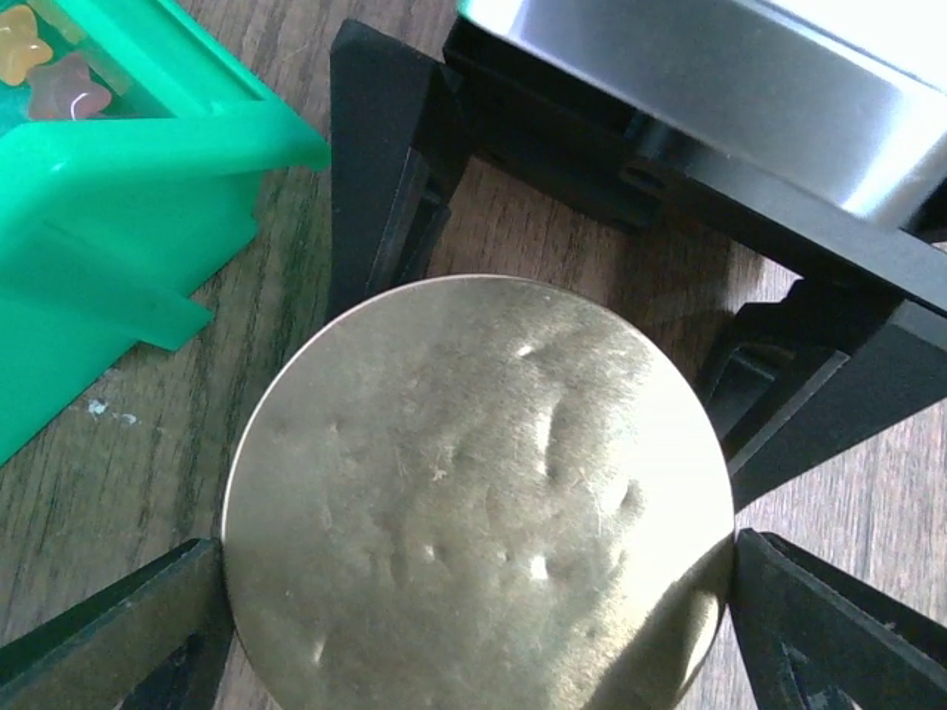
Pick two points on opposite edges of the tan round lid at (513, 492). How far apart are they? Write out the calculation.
Physical size ≈ 8.0 cm
Edge pixels: (225, 492), (730, 492)
Size in pixels = 730 - 225 = 505 px
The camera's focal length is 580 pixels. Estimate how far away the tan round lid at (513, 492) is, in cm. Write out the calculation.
Depth = focal length × physical size / size in pixels = 580 × 8.0 / 505 = 9.2 cm
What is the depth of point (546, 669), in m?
0.087
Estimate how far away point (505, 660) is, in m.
0.087
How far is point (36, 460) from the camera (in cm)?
15.2
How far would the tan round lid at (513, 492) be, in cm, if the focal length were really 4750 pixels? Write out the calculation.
Depth = focal length × physical size / size in pixels = 4750 × 8.0 / 505 = 75.2 cm
